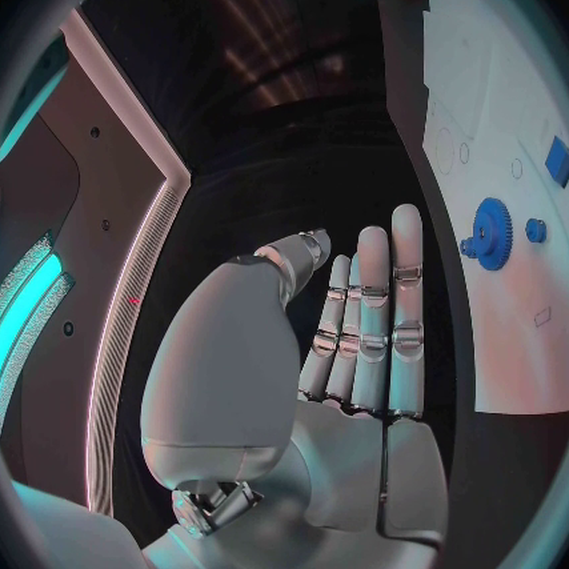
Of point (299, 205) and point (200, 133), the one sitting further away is point (200, 133).
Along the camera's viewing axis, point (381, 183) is 2.7 feet out.
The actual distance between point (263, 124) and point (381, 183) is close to 3.9 feet.
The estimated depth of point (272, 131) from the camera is 4.4 feet.
